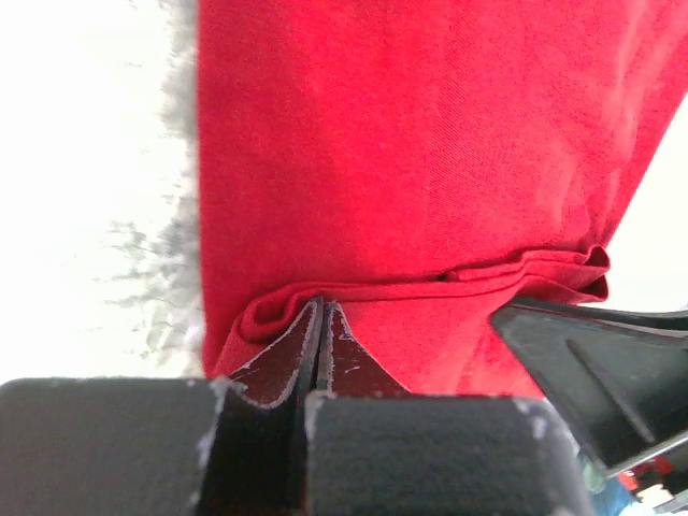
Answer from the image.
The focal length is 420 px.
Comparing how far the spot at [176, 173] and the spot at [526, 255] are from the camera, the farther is the spot at [526, 255].
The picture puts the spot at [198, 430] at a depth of 3.3 cm.
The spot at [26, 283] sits 10.9 cm from the camera.
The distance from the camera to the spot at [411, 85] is 13.8 cm.
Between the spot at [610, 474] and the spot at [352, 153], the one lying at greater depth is the spot at [610, 474].
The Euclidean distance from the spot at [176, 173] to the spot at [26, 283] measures 4.8 cm.
